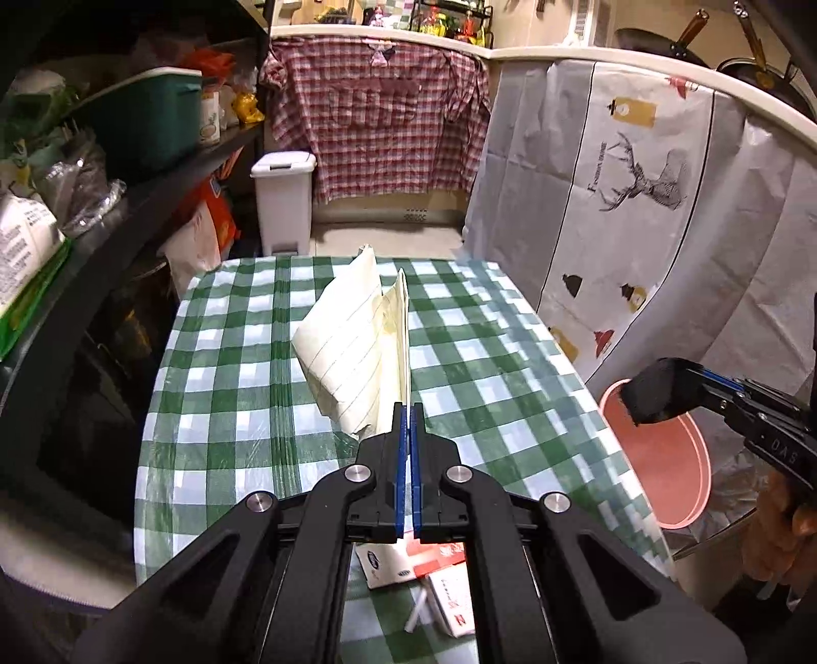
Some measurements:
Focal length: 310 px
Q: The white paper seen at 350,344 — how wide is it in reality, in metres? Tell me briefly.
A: The white paper seen at 350,344 measures 0.050 metres across.
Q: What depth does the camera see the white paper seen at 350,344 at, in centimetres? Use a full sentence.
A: The camera sees the white paper seen at 350,344 at a depth of 12.8 centimetres.
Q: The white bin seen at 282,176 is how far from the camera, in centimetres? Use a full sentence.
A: Looking through the camera, the white bin seen at 282,176 is about 79.2 centimetres away.
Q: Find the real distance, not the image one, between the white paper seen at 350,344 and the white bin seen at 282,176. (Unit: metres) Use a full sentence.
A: From the white paper seen at 350,344 to the white bin seen at 282,176 it is 0.885 metres.
